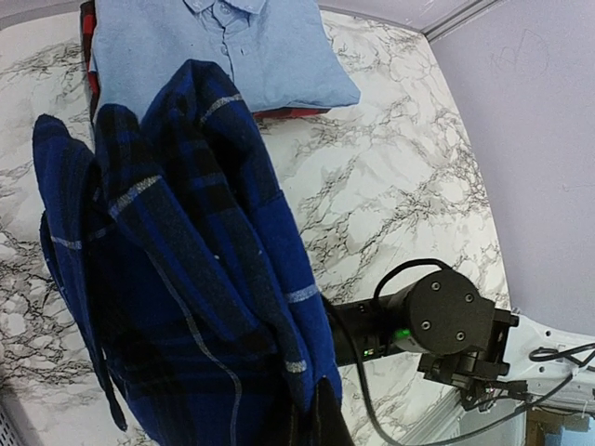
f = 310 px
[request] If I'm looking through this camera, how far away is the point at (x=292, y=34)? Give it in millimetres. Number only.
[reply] 304
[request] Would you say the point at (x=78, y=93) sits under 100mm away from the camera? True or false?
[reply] false
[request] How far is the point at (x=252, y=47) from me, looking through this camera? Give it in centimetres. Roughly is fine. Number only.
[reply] 27
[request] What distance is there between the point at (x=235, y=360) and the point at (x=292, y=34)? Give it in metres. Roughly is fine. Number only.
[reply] 0.33
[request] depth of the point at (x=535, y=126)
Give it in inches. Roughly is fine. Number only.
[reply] 21
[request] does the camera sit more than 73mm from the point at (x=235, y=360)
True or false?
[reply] true
